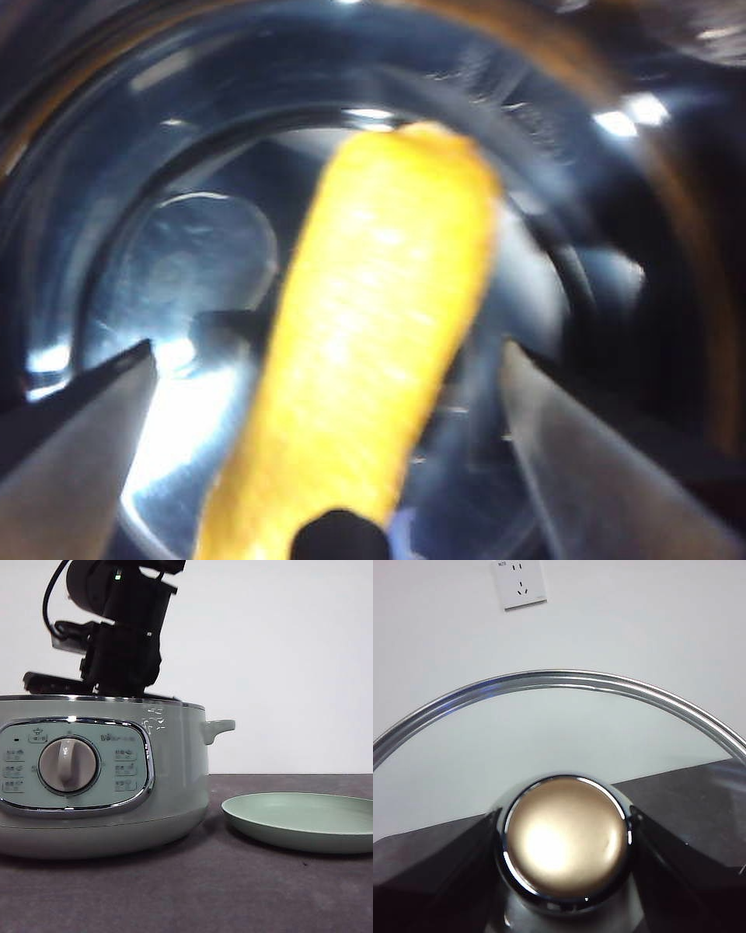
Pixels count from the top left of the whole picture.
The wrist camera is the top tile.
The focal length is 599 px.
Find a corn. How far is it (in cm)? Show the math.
Location: (360, 334)
Endpoints: (272, 327), (440, 388)
Apparent size = √((440 − 272)² + (388 − 327)²) = 179 px
Physical size ≈ 3.3 cm
Distance from the camera = focal length × physical size ÷ apparent size = 599 × 3.3 ÷ 179 = 11.0 cm
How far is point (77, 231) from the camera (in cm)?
16.1
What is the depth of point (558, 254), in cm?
15.9
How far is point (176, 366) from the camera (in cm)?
15.2
